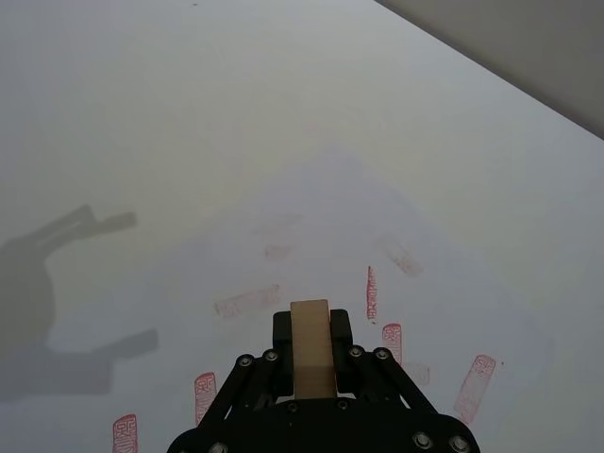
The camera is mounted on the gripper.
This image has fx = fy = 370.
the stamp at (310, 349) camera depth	159 mm
